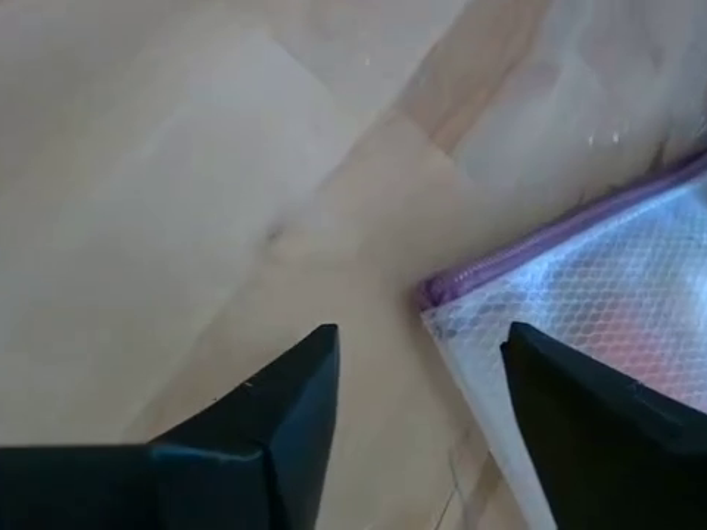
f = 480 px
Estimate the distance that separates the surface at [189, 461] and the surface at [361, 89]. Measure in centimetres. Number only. 13.5
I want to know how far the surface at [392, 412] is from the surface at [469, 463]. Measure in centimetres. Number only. 2.9
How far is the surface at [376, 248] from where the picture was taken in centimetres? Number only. 14.2
